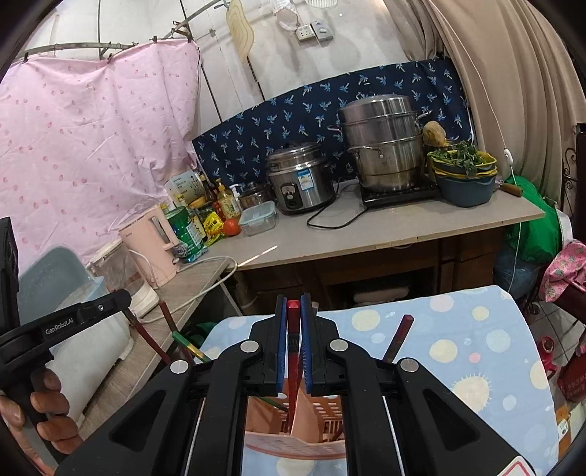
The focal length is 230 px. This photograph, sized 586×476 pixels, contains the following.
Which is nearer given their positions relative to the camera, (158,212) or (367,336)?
(367,336)

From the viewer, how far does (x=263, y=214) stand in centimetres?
83.5

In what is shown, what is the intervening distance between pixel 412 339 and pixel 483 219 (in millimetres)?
438

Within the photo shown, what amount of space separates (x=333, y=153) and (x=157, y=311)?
98.3 cm

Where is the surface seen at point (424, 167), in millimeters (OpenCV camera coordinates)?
(458, -279, 671)

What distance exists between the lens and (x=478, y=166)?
17.78 inches

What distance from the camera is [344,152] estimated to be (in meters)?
1.015

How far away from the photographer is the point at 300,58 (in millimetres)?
869

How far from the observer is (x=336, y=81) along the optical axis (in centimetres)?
81.7

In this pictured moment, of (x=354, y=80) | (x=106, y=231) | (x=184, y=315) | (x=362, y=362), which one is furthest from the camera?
(x=354, y=80)

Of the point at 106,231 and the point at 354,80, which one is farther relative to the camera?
the point at 354,80

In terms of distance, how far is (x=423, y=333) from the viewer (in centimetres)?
31.9

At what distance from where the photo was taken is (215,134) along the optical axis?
3.512 ft

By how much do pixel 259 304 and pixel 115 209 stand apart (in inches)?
28.29

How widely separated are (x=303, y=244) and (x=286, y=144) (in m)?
0.614

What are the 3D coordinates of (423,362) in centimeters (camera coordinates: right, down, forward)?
(19.7, 17.8, 27.4)

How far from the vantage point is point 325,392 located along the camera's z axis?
63 millimetres
